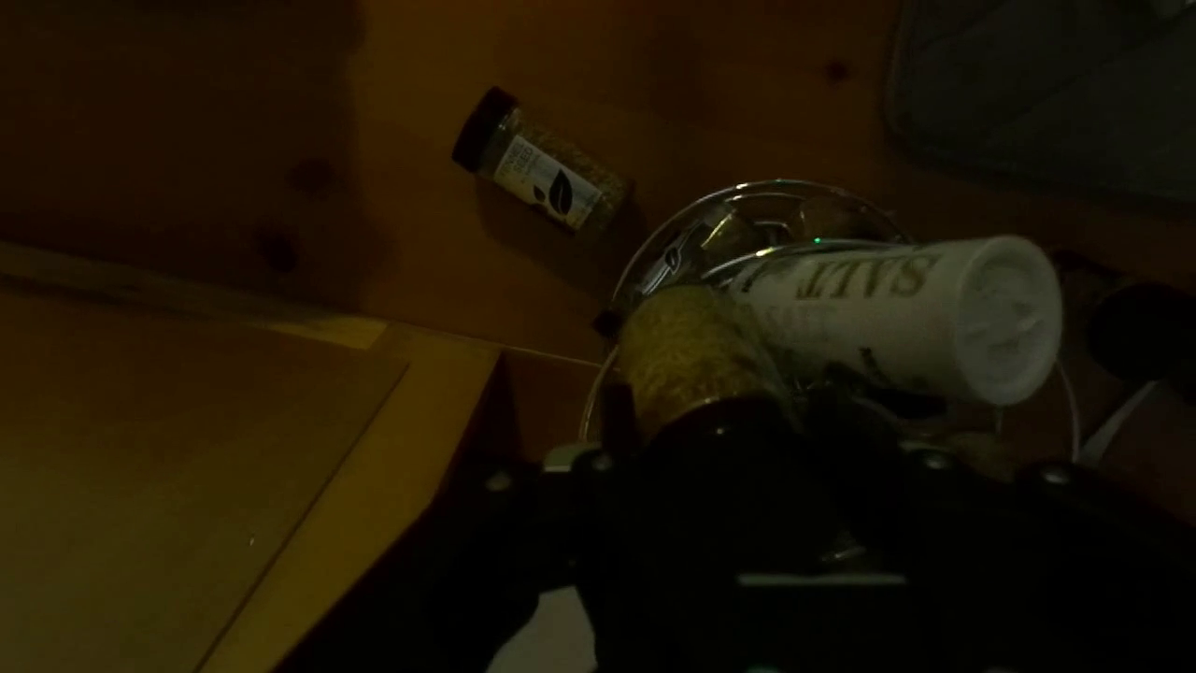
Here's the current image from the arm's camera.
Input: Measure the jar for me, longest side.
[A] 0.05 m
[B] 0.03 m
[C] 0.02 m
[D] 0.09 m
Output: [D] 0.09 m
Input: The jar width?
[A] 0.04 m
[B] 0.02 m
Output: [A] 0.04 m
